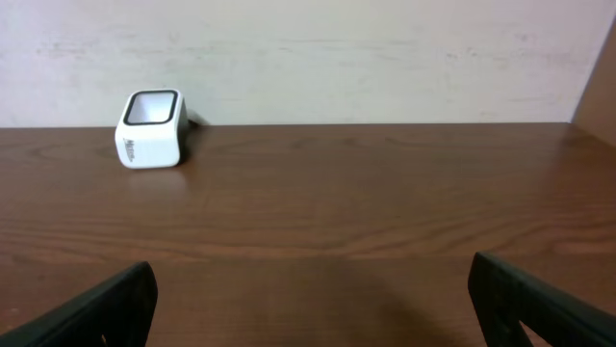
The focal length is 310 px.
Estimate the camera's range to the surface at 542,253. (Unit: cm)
It's about 32.2cm away.
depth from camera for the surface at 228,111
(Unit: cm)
Looks like 60.1cm.
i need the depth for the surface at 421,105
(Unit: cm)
It's roughly 60.5cm from the lens.
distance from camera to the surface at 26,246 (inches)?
The camera is 13.2in from the surface at 26,246.
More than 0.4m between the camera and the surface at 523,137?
Yes
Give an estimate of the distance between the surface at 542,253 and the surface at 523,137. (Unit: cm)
Estimated: 32.2cm.
